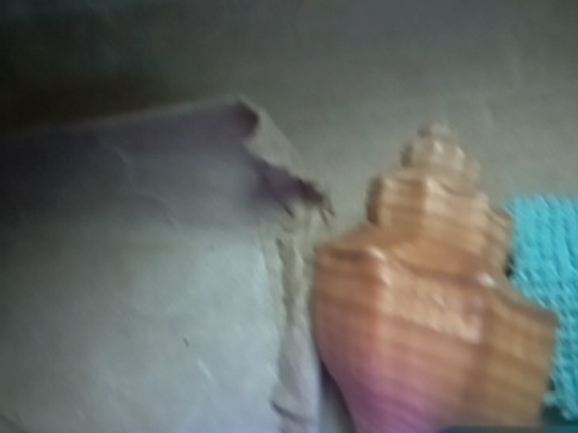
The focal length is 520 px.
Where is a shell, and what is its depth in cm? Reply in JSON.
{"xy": [432, 345], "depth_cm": 6.7}
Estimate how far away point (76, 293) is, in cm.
7.7
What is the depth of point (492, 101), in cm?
9.7
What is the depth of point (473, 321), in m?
0.066
